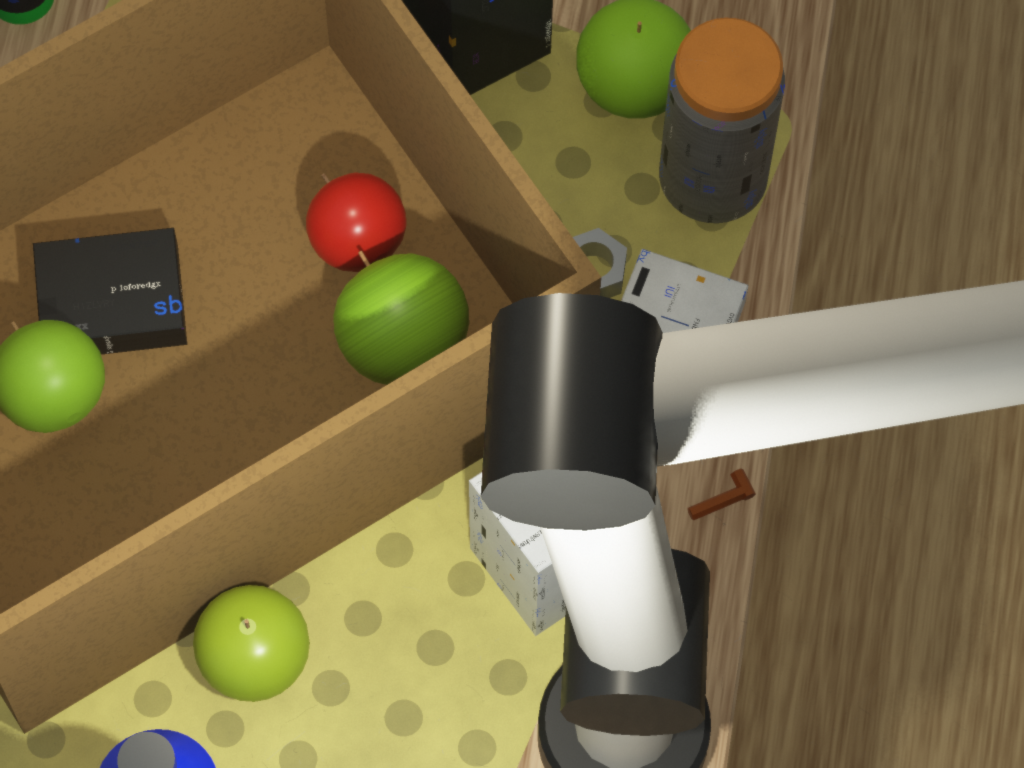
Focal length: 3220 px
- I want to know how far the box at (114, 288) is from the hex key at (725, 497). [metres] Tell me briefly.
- Close to 0.39 m.
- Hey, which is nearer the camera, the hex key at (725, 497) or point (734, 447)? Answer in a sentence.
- It looks like point (734, 447) is nearer.
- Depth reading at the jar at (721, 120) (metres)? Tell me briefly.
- Maybe 1.89 m.
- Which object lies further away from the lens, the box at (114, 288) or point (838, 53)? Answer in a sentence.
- It's point (838, 53).
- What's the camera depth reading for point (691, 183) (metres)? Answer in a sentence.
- It's about 1.97 m away.
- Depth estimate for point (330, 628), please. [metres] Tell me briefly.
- Depth: 1.92 m.
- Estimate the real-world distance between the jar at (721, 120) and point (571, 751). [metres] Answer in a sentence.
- They're about 0.38 m apart.
